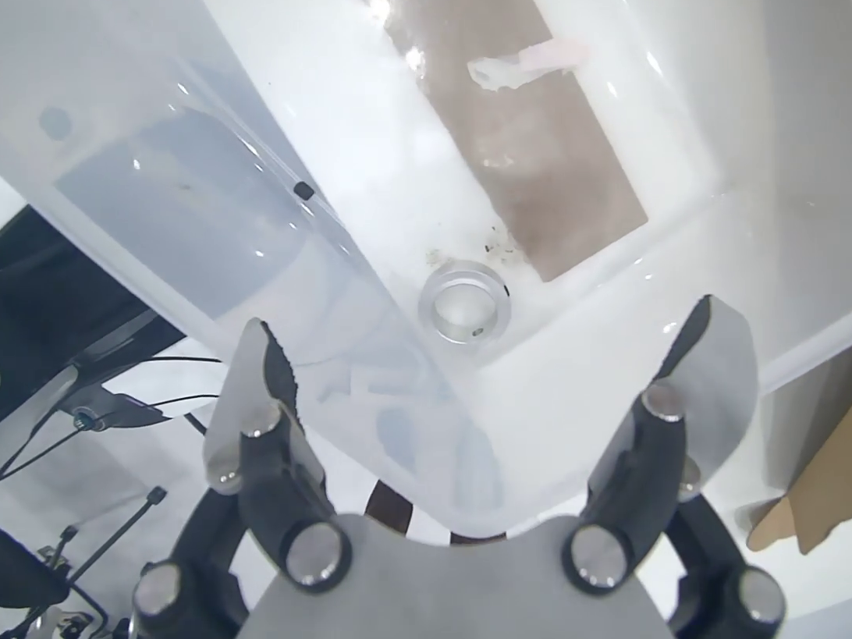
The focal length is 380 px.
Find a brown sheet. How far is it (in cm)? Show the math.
Location: (512, 140)
Edge pixels: (425, 94), (541, 17)
Size in the image = sqrt((541 - 425)^2 + (94 - 17)^2) = 139 px
Physical size: about 5.9 cm
Distance = focal length * physical size / size in the image = 380 * 5.9 / 139 = 16.1 cm
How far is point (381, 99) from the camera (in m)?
0.17
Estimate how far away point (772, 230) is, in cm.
18.9
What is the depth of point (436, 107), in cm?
17.1
